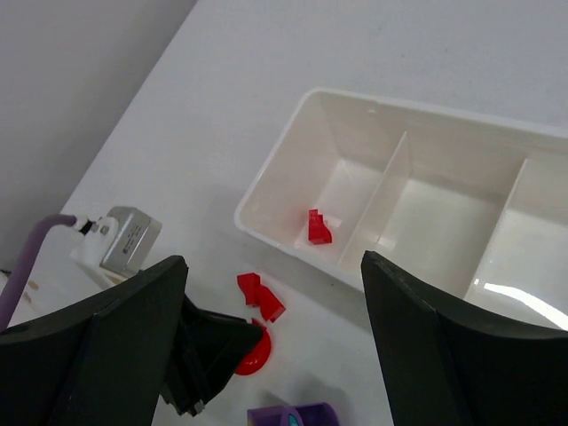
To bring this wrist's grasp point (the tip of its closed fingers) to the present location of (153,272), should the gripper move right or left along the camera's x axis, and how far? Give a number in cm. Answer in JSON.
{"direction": "left", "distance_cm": 4.0}

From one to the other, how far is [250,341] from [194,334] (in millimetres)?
67

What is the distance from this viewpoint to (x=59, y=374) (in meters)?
0.066

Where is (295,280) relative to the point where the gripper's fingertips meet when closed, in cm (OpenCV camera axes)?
(1.5, 4.4, 19.5)

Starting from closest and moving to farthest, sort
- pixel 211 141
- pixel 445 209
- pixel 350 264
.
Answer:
pixel 350 264 < pixel 445 209 < pixel 211 141

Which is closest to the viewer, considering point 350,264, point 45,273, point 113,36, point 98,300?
point 98,300

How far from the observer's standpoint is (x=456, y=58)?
1.196ft

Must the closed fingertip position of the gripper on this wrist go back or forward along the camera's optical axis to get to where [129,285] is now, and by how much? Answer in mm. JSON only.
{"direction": "back", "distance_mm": 43}

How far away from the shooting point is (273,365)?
1.054ft

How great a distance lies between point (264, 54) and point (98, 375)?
0.491 m

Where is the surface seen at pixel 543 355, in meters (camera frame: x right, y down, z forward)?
(0.034, 0.018, 0.046)

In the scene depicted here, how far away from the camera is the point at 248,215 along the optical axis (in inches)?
11.51

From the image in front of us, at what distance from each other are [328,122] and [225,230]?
0.547ft

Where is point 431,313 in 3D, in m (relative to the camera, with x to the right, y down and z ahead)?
(0.034, 0.023, 0.082)

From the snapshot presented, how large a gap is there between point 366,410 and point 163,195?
1.137ft

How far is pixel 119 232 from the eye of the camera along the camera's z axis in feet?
0.700

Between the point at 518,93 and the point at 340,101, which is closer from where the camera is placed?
the point at 340,101

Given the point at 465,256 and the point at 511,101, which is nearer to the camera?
the point at 465,256

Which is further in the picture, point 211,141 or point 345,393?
point 211,141

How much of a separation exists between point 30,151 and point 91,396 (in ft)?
2.067

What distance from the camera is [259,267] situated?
0.366 meters

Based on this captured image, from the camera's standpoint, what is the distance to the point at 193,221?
1.401ft

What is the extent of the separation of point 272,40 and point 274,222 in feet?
1.016

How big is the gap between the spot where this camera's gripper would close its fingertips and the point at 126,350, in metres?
0.069

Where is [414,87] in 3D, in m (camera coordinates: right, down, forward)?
(0.138, -0.137, 0.372)

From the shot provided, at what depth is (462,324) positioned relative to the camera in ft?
0.237

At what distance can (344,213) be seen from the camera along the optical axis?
347mm
